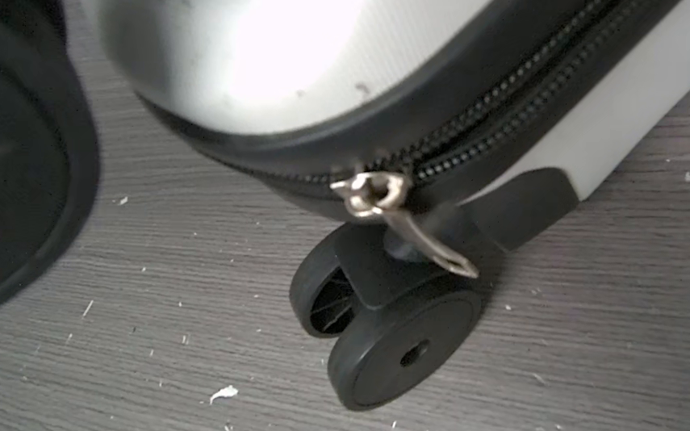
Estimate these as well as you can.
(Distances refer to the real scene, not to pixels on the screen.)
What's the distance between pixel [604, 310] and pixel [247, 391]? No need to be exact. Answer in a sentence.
A straight line from pixel [604, 310] to pixel [247, 391] would be 0.16 m long.

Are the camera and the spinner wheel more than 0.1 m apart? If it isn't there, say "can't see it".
yes

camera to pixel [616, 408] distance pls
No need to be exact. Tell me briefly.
From the lens, pixel [616, 408] is about 0.17 m away.

